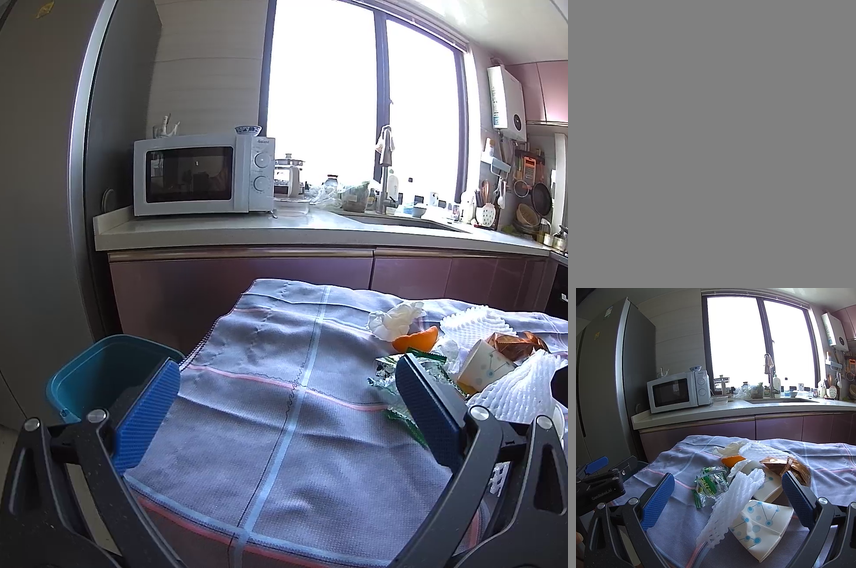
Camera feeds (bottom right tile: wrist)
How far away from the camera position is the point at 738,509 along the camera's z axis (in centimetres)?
12.1

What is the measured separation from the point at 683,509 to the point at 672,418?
57.7 centimetres

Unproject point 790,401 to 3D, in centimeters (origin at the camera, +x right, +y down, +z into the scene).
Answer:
(71.2, -26.9, 111.2)

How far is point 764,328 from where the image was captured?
1.13 m

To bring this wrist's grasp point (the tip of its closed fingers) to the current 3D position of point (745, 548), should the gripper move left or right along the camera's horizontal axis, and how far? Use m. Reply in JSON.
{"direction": "right", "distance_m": 0.024}

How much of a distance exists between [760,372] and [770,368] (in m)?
0.26

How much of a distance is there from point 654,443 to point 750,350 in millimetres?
1279

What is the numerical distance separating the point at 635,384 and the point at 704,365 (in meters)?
0.66

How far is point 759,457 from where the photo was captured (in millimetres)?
248

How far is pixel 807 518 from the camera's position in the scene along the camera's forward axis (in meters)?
0.05

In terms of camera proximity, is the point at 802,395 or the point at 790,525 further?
the point at 802,395

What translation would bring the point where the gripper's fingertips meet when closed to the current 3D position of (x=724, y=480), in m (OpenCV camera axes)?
(0.004, 0.056, 0.114)

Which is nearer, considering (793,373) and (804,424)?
(804,424)

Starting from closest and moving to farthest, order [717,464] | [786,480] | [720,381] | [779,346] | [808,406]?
[786,480], [717,464], [808,406], [720,381], [779,346]

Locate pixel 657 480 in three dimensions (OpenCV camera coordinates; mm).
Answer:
(-153, 132, 297)

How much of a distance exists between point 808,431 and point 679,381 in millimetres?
954

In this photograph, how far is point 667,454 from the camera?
16.50 inches

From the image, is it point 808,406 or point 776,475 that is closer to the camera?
point 776,475

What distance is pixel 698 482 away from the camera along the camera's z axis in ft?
0.80

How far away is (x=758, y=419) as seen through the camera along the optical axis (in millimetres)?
723

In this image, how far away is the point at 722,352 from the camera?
48.76 inches

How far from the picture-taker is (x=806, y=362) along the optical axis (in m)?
1.25

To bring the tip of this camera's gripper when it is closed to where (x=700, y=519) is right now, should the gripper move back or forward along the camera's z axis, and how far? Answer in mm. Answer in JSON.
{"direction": "forward", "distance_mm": 60}

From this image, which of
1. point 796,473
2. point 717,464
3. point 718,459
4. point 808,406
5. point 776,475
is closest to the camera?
point 796,473

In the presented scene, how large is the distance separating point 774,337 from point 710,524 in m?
1.73

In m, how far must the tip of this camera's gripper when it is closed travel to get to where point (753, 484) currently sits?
0.03

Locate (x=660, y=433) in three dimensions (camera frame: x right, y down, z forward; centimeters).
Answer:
(-33.4, 3.0, 73.8)
